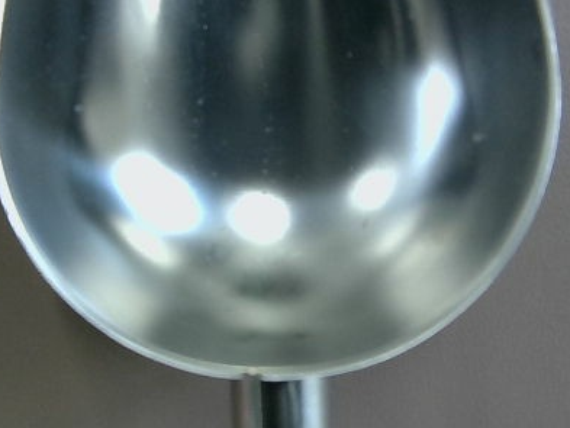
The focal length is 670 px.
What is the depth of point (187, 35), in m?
0.143
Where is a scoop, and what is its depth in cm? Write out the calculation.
Location: (274, 87)
Edges: (5, 207), (535, 207)
Size in pixels = 535 - 5 = 530 px
True size ≈ 10.6 cm
Depth = focal length · true size / size in pixels = 670 · 10.6 / 530 = 13.4 cm
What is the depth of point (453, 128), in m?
0.144
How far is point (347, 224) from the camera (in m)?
0.145
